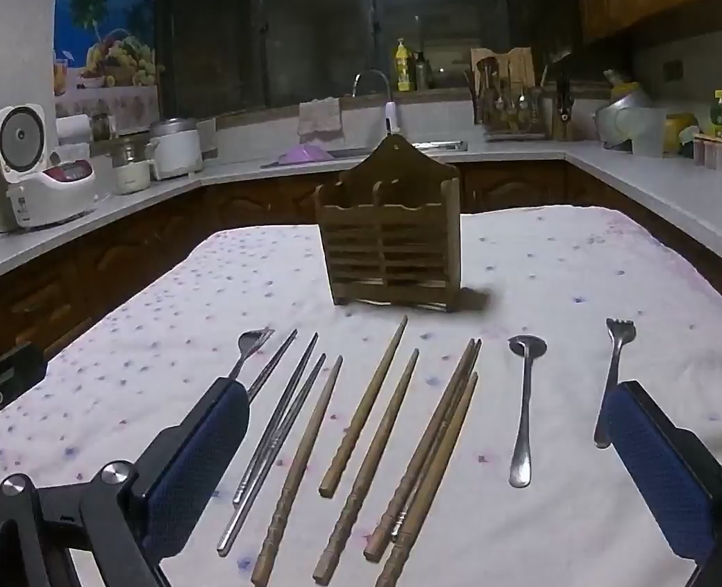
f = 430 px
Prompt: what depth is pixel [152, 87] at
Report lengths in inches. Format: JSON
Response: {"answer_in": 84.1}

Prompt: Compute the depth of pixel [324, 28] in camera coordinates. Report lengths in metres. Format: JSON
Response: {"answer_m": 1.938}

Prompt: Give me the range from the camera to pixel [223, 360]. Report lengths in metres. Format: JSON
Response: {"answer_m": 0.406}

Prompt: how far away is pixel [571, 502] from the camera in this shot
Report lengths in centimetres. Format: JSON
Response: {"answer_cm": 20.2}

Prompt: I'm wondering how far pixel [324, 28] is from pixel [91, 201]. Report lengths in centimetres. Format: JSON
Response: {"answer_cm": 147.0}

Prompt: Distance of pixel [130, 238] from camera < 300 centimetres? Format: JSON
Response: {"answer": true}

